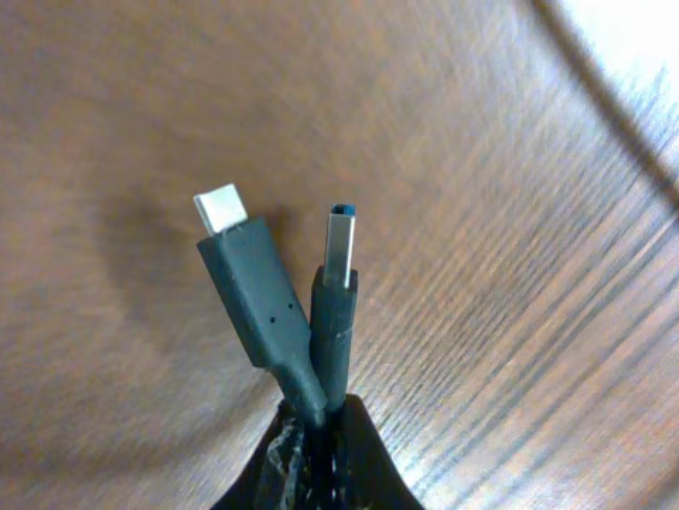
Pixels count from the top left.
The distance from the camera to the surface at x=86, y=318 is 4 inches.
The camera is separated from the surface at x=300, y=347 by 3 inches.
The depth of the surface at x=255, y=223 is 3 inches.
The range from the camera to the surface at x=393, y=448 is 5 inches.
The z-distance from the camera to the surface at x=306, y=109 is 4 inches.
